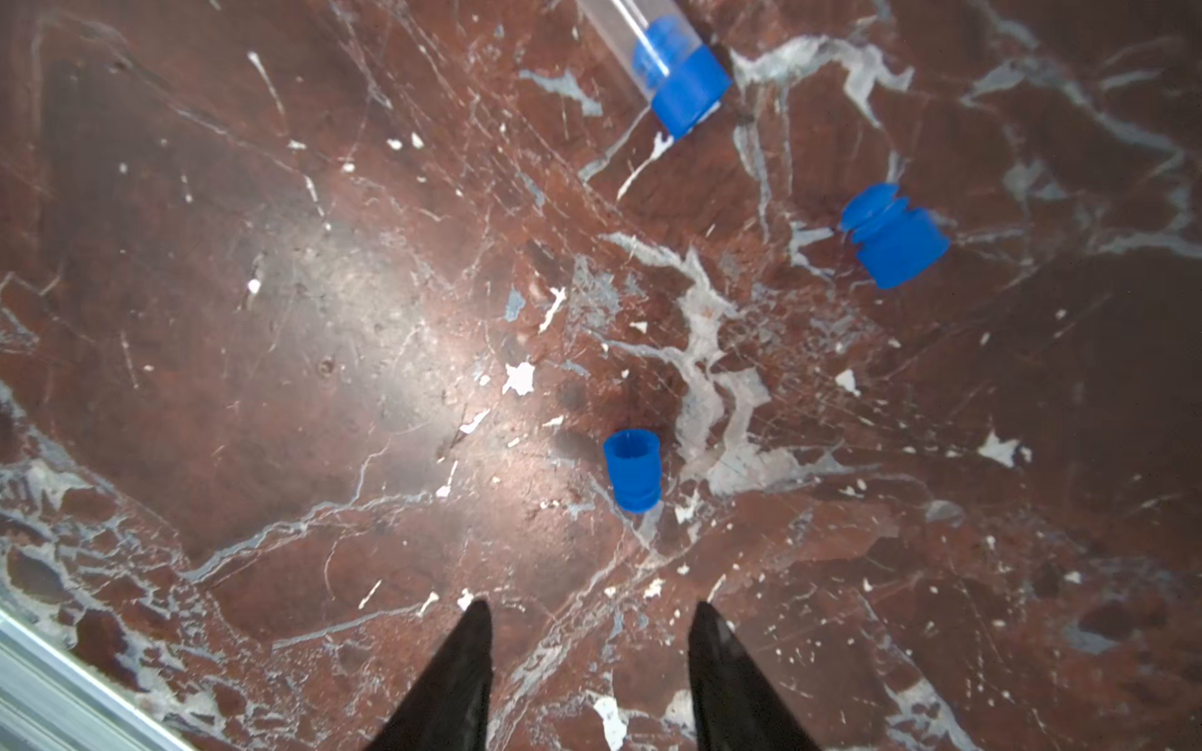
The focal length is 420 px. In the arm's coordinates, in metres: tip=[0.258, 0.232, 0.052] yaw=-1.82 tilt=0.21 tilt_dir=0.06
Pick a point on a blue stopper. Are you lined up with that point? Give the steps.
Blue stopper: at (631, 447)
Where the gripper would land: (598, 506)
Offset right in the image ≈ 0.009 m
Offset up in the image ≈ 0.025 m
Image right, in the arm's axes = (cos(yaw), sin(yaw)) = (cos(-1.82), sin(-1.82)) = (-0.247, -0.969)
Image up, in the arm's axes = (-sin(yaw), cos(yaw)) = (0.969, -0.247)
Move = offset right * image right + offset up * image up = 0.009 * (-0.247, -0.969) + 0.025 * (0.969, -0.247) = (0.022, -0.015) m
Target = tip + move = (0.258, 0.232) + (0.022, -0.015) = (0.280, 0.217) m
Length of the move = sqrt(0.022^2 + (-0.015)^2) = 0.027 m
Lined up (within 0.02 m)? 0.027 >= 0.02, so no
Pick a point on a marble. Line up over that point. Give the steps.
Marble: at (340, 209)
Where the gripper would land: (598, 506)
Offset right in the image ≈ -0.073 m
Offset up in the image ≈ 0.086 m
Image right, in the arm's axes = (cos(yaw), sin(yaw)) = (cos(-1.82), sin(-1.82)) = (-0.247, -0.969)
Image up, in the arm's axes = (-sin(yaw), cos(yaw)) = (0.969, -0.247)
Move = offset right * image right + offset up * image up = -0.073 * (-0.247, -0.969) + 0.086 * (0.969, -0.247) = (0.101, 0.049) m
Target = tip + move = (0.258, 0.232) + (0.101, 0.049) = (0.359, 0.281) m
Length of the move = sqrt(0.101^2 + 0.049^2) = 0.112 m
Lined up to begin with (within 0.02 m)? 0.112 >= 0.02, so no
